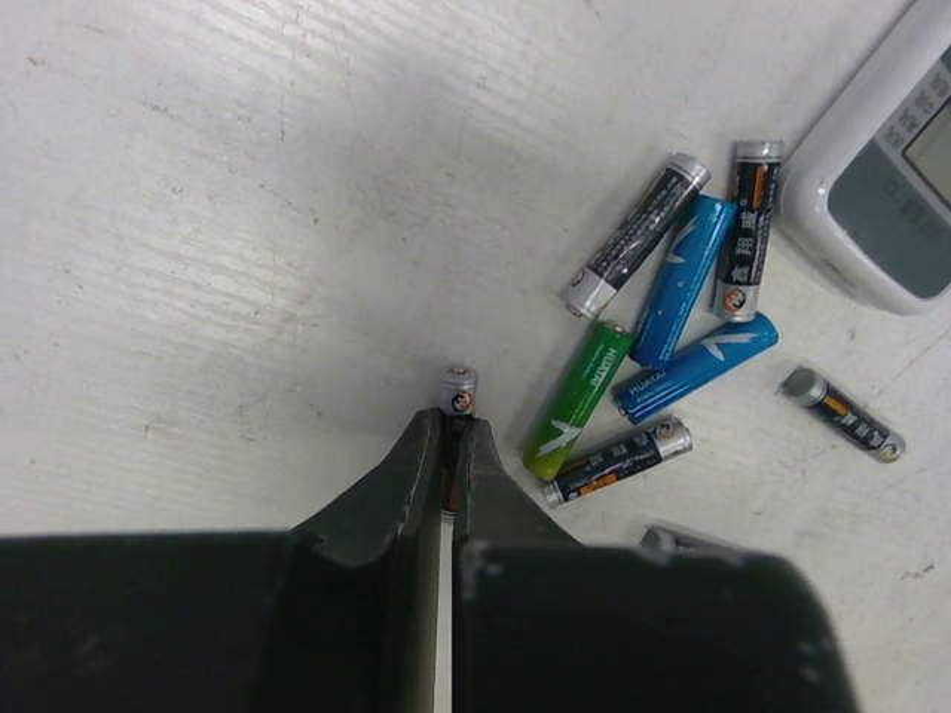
<question>Before I do anything, I need to know how wide the loose batteries is. (in centimeters) Return JSON.</question>
<answer>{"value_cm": 1.1}</answer>
<question>Between the display @ [892, 178] and the white table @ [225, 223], how far is it in centimeters? Return JSON.</question>
<answer>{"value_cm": 14.7}</answer>
<question>Distance of the white table from the lens in centimeters? Return JSON.</question>
<answer>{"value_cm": 12.7}</answer>
<question>Measure the loose batteries for me, longest side. (in centimeters) Return JSON.</question>
<answer>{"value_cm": 4.3}</answer>
